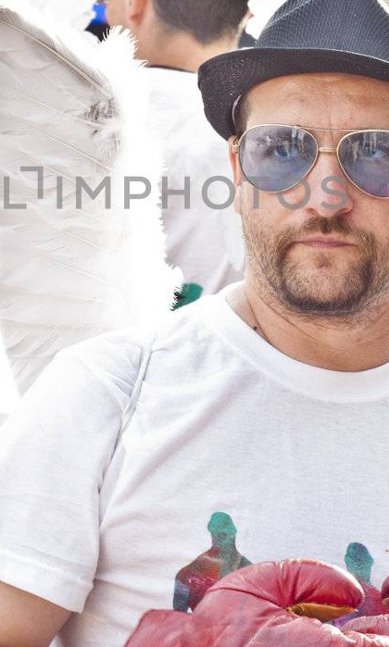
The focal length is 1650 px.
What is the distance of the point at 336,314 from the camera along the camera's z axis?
68.6 inches

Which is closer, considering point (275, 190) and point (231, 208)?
point (275, 190)

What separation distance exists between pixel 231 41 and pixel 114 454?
1.21 m

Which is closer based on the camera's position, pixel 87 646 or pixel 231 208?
pixel 87 646

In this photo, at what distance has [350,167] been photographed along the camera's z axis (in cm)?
177

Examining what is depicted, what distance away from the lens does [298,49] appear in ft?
5.75

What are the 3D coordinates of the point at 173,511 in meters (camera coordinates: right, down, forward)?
(-0.02, 0.19, 1.67)

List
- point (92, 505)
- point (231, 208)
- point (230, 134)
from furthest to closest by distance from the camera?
1. point (231, 208)
2. point (230, 134)
3. point (92, 505)

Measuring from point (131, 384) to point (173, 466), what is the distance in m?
0.11

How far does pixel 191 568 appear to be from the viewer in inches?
65.1

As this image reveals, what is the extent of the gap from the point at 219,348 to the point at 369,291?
171 mm

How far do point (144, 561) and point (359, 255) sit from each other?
1.30 feet

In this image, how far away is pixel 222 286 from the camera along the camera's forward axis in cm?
249

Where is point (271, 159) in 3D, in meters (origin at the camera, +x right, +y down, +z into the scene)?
(0.08, -0.18, 1.78)

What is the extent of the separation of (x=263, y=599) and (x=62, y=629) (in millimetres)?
344

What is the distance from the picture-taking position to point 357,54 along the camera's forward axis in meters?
1.75

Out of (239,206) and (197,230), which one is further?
(197,230)

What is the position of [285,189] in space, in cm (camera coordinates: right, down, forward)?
(10, -14, 176)

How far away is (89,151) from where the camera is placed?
204 cm

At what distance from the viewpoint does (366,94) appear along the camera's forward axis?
5.90 ft

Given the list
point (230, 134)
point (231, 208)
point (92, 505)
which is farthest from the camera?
point (231, 208)

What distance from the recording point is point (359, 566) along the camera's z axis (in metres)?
1.68

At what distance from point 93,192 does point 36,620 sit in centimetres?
63
